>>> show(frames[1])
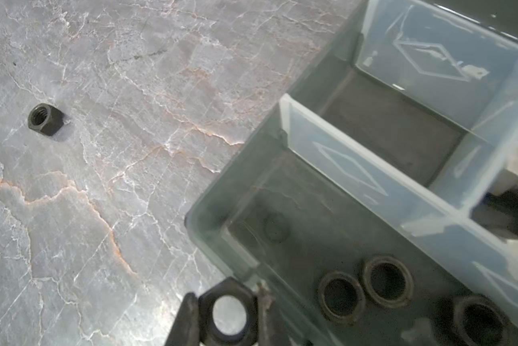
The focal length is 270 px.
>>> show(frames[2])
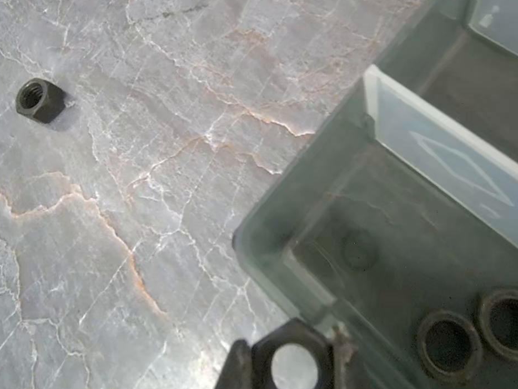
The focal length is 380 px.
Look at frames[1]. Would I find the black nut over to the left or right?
left
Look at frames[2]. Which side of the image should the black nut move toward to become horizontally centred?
right
